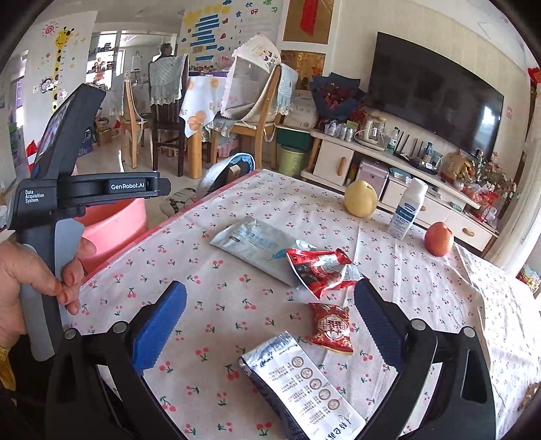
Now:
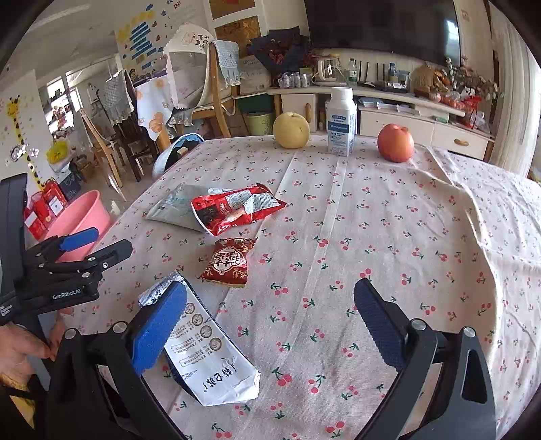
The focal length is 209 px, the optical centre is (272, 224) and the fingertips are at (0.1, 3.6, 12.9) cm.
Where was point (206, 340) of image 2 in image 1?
[324, 402]
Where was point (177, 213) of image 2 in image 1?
[258, 254]
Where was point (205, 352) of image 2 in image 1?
[324, 412]
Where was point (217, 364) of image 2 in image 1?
[335, 420]
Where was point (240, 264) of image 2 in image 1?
[347, 334]
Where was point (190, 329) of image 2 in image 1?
[308, 393]
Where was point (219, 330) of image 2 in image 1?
[338, 393]
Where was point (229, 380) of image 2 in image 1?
[345, 432]
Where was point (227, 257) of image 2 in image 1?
[337, 325]
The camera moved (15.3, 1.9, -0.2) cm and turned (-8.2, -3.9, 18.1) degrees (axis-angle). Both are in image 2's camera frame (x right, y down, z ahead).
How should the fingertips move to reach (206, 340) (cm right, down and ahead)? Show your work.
Match in image 1: (324, 402)
Lens distortion: too large to triangulate
Estimated depth ~ 14.6 cm
Right of the camera ~ -5.4 cm
Down from the camera ~ 9.5 cm
Offset = (right, down, depth) - fingertips = (-5.4, 9.5, 14.6) - (0.1, 3.6, 12.9) = (-5.5, 5.9, 1.7) cm
Between the fingers? no
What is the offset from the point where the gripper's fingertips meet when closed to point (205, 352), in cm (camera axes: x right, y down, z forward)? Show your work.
Match in image 1: (324, 412)
Lens distortion: too large to triangulate
Estimated depth ~ 13.8 cm
Right of the camera ~ -5.3 cm
Down from the camera ~ 10.3 cm
Offset = (right, down, depth) - fingertips = (-5.3, 10.3, 13.8) - (0.1, 3.6, 12.9) = (-5.4, 6.7, 0.9) cm
Between the fingers? no
